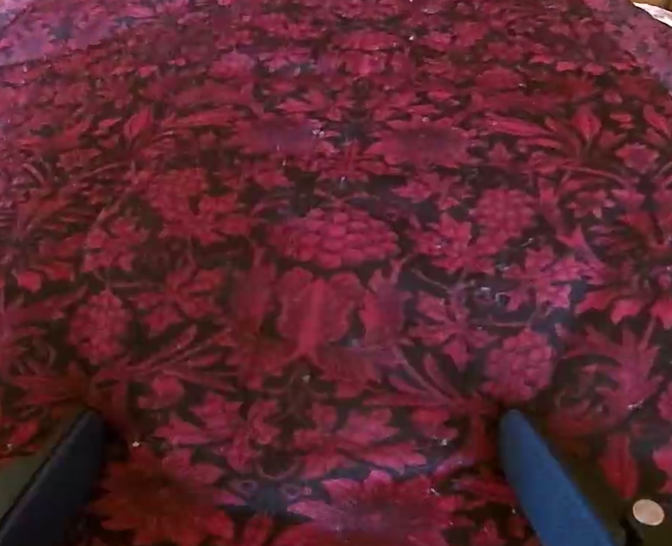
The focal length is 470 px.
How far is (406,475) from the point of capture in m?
0.099

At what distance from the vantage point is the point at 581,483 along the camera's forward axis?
0.253ft

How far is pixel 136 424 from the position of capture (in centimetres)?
10.4

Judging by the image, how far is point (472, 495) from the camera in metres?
0.097

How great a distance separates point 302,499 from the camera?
3.77 inches

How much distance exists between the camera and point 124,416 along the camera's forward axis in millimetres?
105

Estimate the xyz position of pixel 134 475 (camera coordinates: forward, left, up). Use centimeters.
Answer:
(9.9, 4.8, -4.9)

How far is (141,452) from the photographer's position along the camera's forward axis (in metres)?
0.101

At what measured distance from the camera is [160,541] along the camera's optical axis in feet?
0.288

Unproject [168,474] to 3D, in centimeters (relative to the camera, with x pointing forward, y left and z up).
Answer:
(9.9, 3.9, -4.7)

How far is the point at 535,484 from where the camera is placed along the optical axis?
0.088 meters
